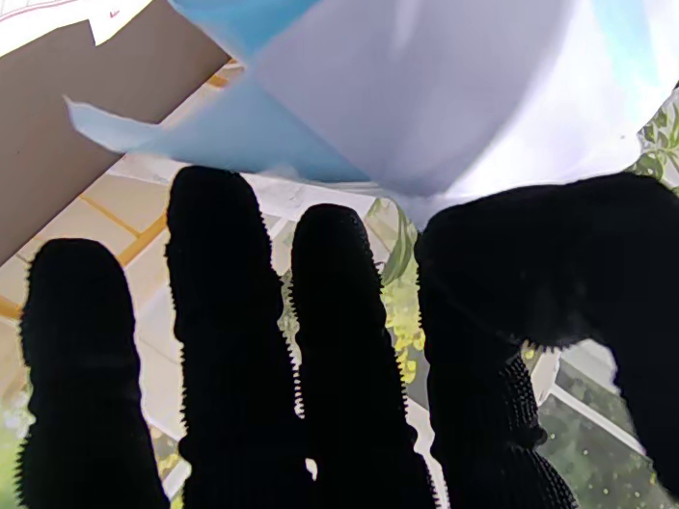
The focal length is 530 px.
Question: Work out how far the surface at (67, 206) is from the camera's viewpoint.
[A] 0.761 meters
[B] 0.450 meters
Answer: B

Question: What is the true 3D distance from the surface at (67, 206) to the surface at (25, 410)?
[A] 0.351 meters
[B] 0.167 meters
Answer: B

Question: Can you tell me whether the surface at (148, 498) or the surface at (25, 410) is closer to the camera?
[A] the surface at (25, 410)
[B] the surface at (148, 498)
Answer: B

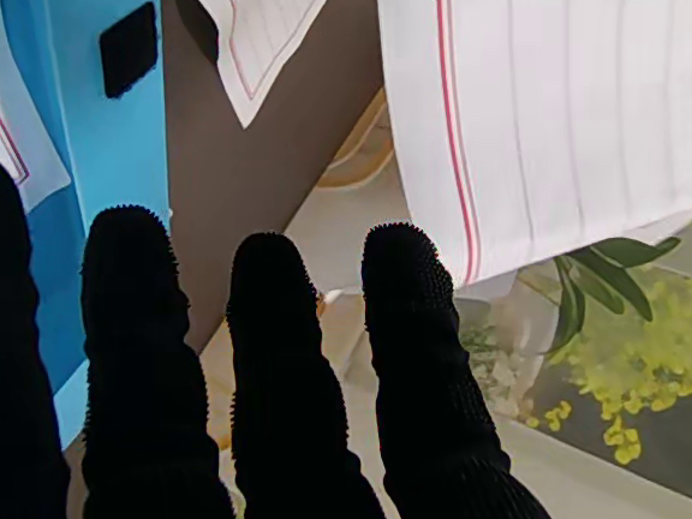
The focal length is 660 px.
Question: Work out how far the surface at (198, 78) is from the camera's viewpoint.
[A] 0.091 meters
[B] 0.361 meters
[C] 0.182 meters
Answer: B

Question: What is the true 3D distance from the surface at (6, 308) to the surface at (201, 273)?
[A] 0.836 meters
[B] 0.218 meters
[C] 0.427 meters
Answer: C

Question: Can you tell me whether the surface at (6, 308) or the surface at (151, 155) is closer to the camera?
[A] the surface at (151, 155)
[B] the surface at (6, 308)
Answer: B

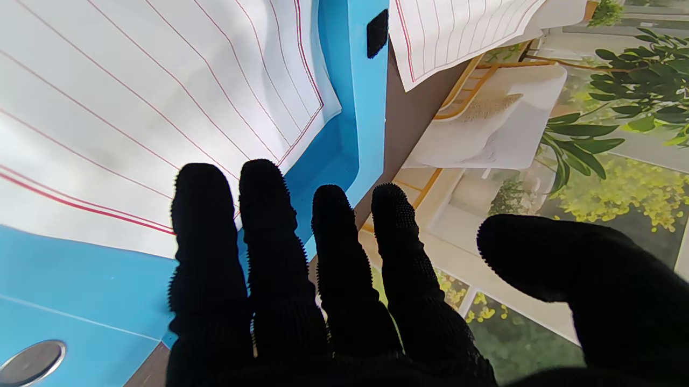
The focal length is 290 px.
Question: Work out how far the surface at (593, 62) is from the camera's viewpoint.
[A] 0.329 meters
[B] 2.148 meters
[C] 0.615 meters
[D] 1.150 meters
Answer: C

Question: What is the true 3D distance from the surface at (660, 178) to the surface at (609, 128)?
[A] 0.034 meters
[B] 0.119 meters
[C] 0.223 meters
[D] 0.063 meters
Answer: B

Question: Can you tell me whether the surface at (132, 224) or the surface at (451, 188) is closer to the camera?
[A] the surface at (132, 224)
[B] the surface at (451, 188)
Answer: A

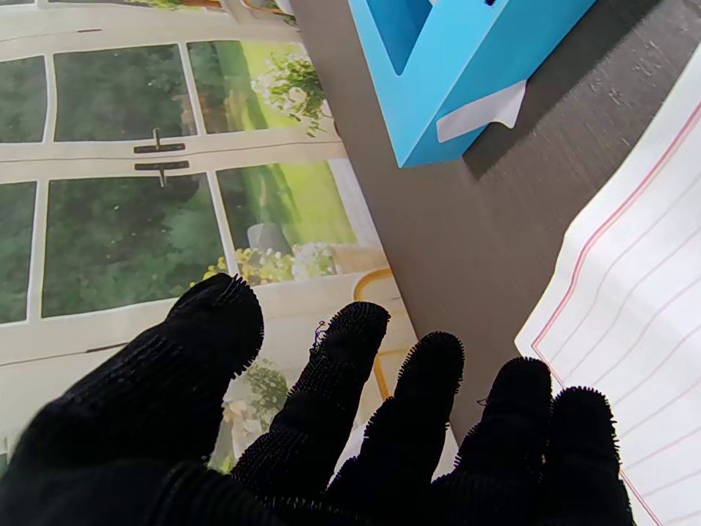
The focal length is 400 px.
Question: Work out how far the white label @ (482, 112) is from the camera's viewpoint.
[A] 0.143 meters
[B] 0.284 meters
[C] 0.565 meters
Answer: B

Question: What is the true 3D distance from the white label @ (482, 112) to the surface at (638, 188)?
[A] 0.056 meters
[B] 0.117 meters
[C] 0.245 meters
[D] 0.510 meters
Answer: B

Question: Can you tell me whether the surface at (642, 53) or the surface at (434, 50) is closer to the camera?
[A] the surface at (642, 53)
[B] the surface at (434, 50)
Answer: A

